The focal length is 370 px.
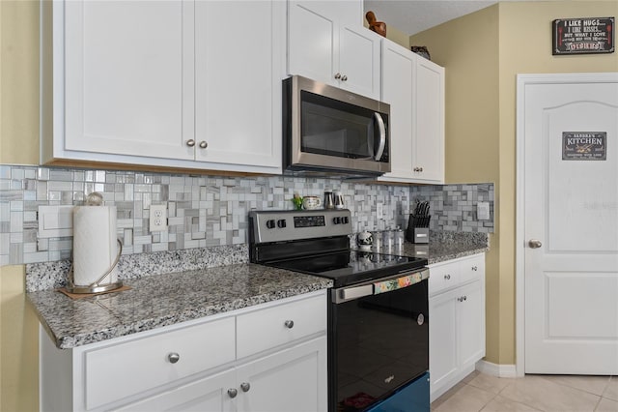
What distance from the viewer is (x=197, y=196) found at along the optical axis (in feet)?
5.71

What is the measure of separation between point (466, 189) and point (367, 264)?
1380mm

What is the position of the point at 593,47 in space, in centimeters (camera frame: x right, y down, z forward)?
(193, -107, 255)

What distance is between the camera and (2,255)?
4.16 ft

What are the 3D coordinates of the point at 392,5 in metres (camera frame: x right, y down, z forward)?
(0.59, -1.41, 2.64)

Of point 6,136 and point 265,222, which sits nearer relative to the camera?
point 6,136

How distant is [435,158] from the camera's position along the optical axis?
9.20 ft

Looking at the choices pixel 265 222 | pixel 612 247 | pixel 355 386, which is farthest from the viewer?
pixel 612 247

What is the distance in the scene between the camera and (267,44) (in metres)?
1.67

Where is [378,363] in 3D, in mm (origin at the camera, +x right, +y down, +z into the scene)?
(305, 692, 1652)

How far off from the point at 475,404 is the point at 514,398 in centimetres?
27

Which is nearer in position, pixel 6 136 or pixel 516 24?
pixel 6 136

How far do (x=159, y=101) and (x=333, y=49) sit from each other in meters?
1.00

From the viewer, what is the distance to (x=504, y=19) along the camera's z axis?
263 centimetres

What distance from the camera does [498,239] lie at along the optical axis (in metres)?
2.65

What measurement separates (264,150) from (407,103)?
129 cm

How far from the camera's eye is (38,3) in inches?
53.2

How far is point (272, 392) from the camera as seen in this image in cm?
129

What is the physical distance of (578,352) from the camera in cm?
258

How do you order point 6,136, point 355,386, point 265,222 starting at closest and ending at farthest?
point 6,136, point 355,386, point 265,222

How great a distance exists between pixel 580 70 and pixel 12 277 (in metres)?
3.37

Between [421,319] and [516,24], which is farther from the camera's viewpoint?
[516,24]

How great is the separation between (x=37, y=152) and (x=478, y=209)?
8.62ft
